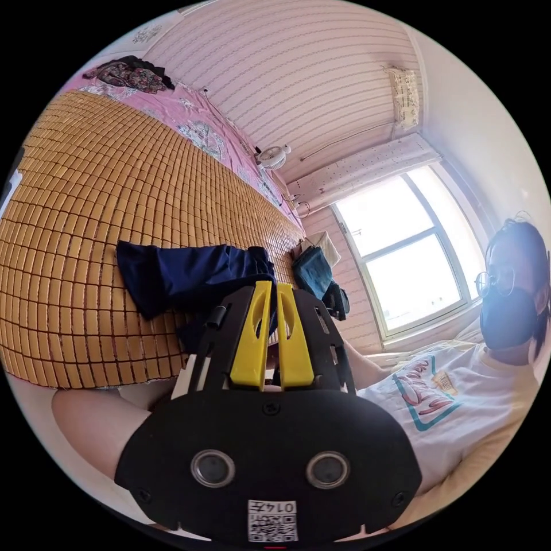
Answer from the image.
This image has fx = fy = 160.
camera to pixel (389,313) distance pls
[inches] 66.7 in.
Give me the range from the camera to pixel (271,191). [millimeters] 1150 mm.
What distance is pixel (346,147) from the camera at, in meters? 1.679 m.
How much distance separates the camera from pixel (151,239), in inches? 10.5 in.
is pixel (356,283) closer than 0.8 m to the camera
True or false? False.
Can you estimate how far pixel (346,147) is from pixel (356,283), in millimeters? 1911 mm.
